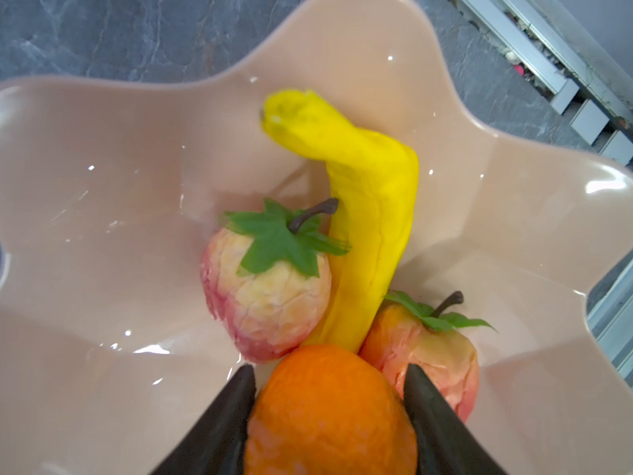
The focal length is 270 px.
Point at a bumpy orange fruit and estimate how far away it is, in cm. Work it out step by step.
Pixel: (330, 410)
Endpoints: (253, 409), (404, 409)
Size in pixels = 404 − 253 = 151 px
True size ≈ 4.4 cm
Depth = focal length × true size ÷ size in pixels = 270 × 4.4 ÷ 151 = 7.9 cm
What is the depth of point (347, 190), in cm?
8.4
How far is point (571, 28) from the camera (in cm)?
15.9
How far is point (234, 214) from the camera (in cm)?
9.4
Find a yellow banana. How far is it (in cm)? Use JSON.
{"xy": [370, 214], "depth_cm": 8.6}
